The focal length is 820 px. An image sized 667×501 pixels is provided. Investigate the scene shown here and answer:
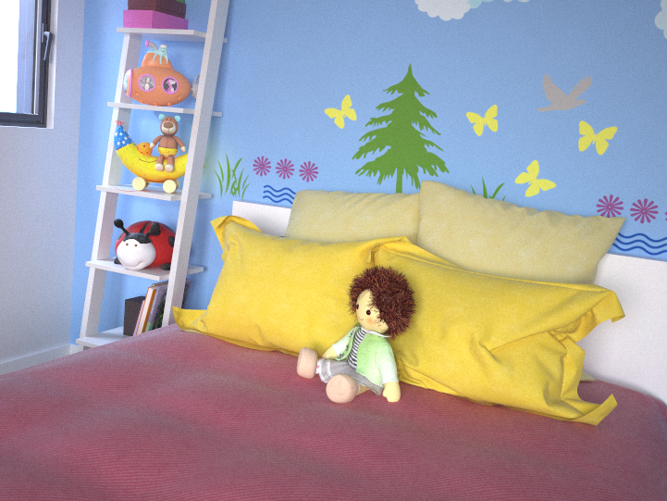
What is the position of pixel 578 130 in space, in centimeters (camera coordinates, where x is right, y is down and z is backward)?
(75, -37, -257)

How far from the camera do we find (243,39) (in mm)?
3019

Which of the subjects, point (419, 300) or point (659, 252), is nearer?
point (419, 300)

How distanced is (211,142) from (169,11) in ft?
1.63

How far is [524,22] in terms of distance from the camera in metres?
2.61

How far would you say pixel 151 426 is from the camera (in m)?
1.64

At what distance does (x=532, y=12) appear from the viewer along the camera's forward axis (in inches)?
102

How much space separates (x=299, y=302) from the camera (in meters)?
2.24

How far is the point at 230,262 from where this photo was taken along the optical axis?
2.40 metres

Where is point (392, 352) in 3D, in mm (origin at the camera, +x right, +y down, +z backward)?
(144, 250, -2014)

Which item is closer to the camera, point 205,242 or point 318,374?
point 318,374

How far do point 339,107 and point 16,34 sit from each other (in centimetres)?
129

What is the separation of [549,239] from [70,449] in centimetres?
145

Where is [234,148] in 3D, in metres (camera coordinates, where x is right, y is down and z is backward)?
(-0.37, -0.38, -3.08)

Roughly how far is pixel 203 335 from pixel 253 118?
99 cm

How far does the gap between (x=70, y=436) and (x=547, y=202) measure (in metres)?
1.68

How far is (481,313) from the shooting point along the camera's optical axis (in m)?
2.03

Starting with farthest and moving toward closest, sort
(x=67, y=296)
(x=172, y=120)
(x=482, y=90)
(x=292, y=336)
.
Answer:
1. (x=67, y=296)
2. (x=172, y=120)
3. (x=482, y=90)
4. (x=292, y=336)

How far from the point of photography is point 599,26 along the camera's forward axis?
2.52m

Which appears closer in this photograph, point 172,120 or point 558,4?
point 558,4

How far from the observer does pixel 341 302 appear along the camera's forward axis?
2.24 metres

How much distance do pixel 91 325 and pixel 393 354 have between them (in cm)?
143

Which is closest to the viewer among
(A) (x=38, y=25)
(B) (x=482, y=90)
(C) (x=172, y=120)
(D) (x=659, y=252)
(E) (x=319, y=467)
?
(E) (x=319, y=467)
